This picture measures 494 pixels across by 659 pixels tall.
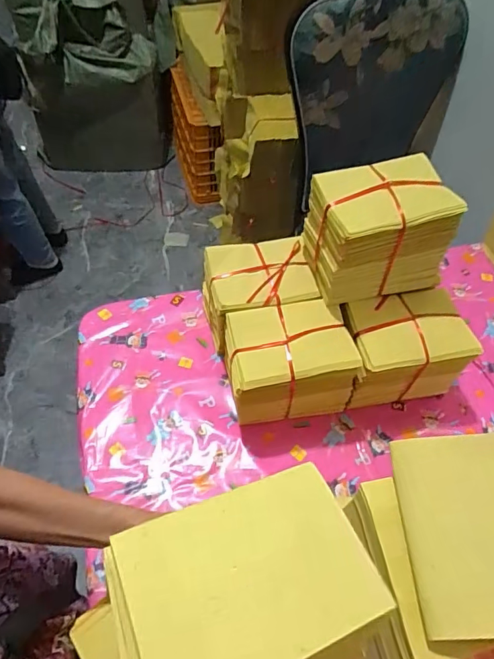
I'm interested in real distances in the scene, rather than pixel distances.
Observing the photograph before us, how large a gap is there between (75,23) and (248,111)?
103.2 cm

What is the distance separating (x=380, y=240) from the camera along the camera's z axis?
558 mm

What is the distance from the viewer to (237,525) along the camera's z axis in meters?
0.329

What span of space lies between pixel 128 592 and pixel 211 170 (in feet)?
5.845

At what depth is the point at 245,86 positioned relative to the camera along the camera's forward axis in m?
1.498

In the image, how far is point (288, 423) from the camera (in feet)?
2.269

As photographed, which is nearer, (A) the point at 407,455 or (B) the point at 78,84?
(A) the point at 407,455

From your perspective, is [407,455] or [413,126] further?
[413,126]

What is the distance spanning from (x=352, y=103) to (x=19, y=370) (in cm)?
131.8

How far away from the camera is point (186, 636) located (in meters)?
0.278

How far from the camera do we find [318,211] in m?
0.587

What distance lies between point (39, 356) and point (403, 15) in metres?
1.446

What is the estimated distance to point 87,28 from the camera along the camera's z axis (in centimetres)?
193.1

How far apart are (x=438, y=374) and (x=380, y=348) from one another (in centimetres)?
11.8

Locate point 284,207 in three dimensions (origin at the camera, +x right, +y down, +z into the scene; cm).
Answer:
(12.6, -41.4, 156.2)

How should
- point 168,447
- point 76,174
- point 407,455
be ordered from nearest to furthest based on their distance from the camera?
point 407,455 → point 168,447 → point 76,174

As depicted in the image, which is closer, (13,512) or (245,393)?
(13,512)

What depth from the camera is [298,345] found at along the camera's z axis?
61.0 cm

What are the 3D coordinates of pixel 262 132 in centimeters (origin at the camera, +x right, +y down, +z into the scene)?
(4.7, -59.1, 138.7)

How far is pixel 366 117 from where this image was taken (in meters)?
1.243

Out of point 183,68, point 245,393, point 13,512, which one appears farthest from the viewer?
point 183,68

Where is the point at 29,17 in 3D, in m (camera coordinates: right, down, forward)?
(-0.940, -1.350, 2.001)

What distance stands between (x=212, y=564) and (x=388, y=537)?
0.640 feet
